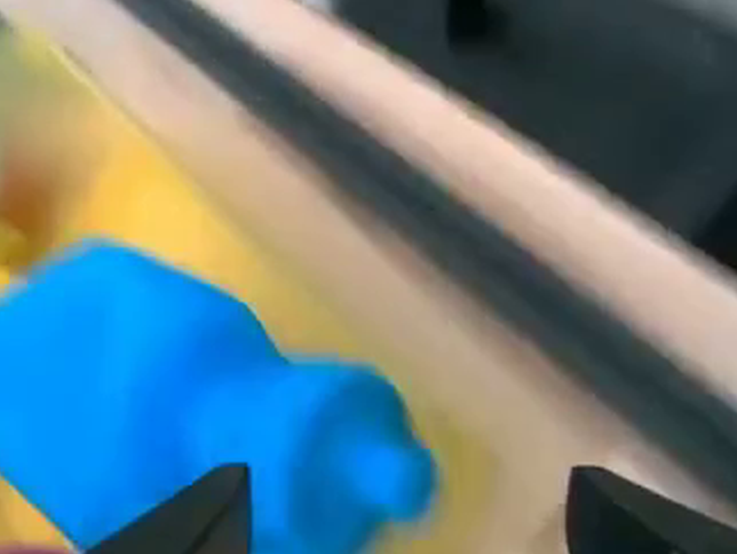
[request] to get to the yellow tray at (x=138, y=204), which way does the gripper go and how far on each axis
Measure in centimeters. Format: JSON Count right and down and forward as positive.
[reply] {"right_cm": -9.9, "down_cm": -0.9, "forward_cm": 24.0}
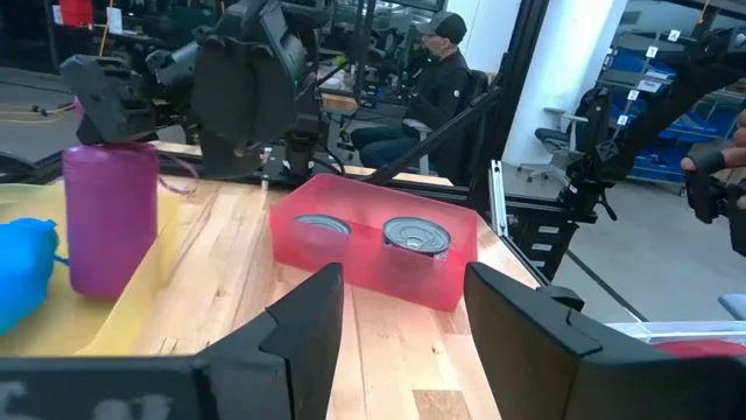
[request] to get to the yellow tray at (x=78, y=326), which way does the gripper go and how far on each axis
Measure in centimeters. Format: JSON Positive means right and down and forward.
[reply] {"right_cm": -27.3, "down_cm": 15.1, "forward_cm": 17.9}
